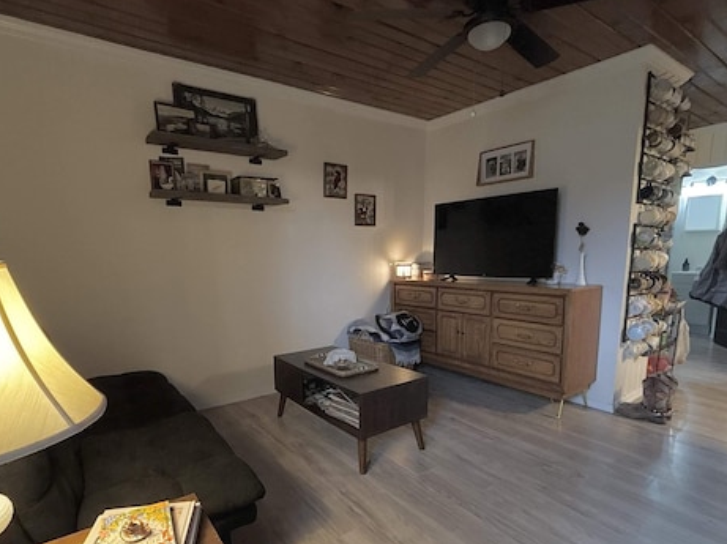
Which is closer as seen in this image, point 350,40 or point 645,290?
point 350,40

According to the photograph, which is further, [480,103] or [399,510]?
[480,103]

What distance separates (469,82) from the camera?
329 centimetres

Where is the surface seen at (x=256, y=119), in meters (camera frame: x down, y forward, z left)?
(-1.09, 3.12, 0.79)

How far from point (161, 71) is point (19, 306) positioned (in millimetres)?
2583

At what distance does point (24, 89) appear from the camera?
2.31 meters

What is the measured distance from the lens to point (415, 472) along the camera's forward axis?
2.06 meters

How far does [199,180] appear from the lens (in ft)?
9.36

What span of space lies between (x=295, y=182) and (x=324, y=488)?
89.9 inches

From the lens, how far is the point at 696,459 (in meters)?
2.21

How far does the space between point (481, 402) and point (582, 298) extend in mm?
1002

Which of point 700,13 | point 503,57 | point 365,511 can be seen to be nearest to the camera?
point 365,511

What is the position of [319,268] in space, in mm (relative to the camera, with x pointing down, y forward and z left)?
(-7, 3510, 381)

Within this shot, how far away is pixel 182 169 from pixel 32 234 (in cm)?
94

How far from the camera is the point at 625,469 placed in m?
2.11

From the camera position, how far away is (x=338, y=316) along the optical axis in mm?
3657

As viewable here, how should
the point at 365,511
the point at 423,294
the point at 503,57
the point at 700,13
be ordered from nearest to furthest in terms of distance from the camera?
1. the point at 365,511
2. the point at 700,13
3. the point at 503,57
4. the point at 423,294

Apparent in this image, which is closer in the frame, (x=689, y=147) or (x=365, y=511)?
(x=365, y=511)

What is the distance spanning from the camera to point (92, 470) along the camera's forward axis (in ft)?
4.88

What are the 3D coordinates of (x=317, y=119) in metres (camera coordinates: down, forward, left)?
(-1.20, 3.47, 0.38)

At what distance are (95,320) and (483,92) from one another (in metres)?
3.27

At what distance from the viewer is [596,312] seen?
2951 mm

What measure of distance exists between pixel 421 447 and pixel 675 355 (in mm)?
2853
